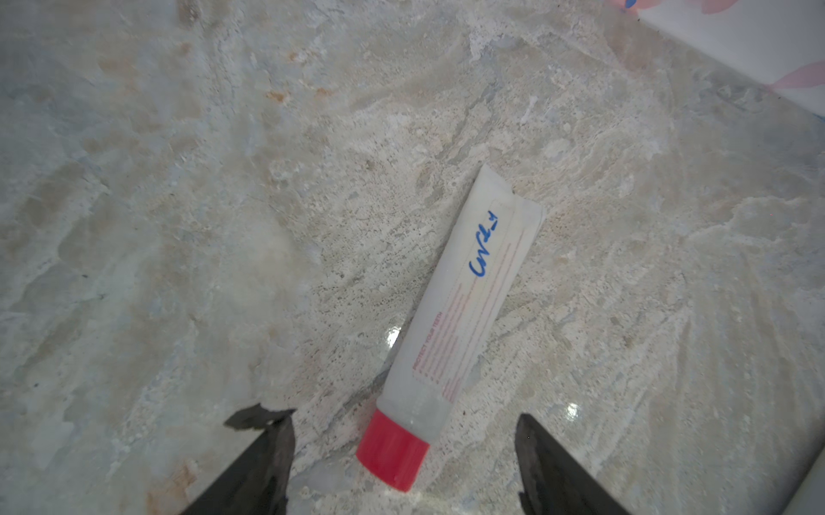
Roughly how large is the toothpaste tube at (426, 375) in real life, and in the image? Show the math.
Actual span ≈ 15.0 cm
Edges: (379, 479), (512, 192)
Apparent span = √((512 - 379)² + (479 - 192)²) = 316 px
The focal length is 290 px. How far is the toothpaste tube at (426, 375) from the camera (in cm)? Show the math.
Distance from the camera = focal length × actual span / apparent span = 290 × 15.0 / 316 = 13.8 cm
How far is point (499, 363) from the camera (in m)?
0.16
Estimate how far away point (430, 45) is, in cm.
19.2
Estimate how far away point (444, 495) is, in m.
0.14
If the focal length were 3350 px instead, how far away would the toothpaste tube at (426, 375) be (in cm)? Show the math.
Distance from the camera = focal length × actual span / apparent span = 3350 × 15.0 / 316 = 159.0 cm
